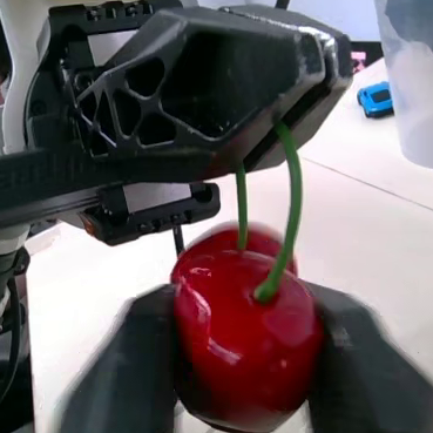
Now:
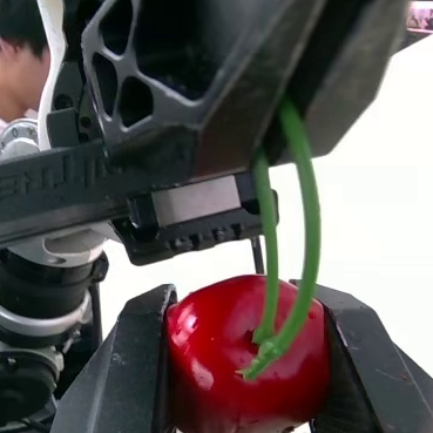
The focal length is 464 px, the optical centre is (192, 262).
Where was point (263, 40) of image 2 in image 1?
moved
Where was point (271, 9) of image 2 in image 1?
moved
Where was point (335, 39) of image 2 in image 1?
on the gripper
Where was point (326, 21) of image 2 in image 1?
on the gripper
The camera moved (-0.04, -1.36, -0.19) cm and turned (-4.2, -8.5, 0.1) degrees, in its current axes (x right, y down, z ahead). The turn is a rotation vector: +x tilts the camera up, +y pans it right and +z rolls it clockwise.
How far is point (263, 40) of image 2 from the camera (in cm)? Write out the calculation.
Match in image 1: it moved, so can't triangulate
Depth: about 5.9 cm
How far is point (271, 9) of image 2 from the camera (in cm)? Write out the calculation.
Match in image 1: it moved, so can't triangulate
Depth: about 5.7 cm
